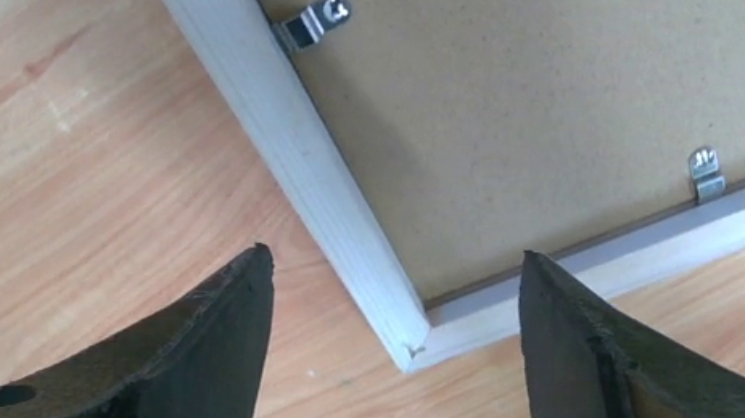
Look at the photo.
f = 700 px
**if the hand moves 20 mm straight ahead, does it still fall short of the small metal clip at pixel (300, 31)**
yes

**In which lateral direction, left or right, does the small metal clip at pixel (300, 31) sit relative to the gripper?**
Left, that's it.

